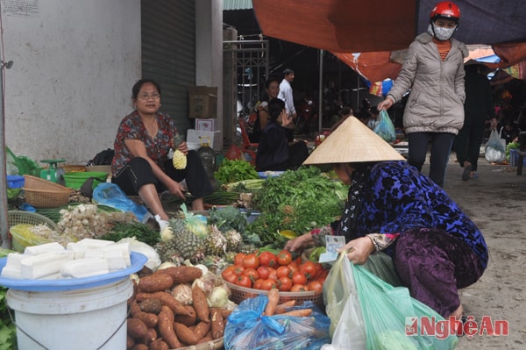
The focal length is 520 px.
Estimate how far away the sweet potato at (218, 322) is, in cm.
273.8
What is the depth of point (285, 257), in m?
3.36
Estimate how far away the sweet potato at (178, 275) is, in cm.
303.0
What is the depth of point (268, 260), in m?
3.38
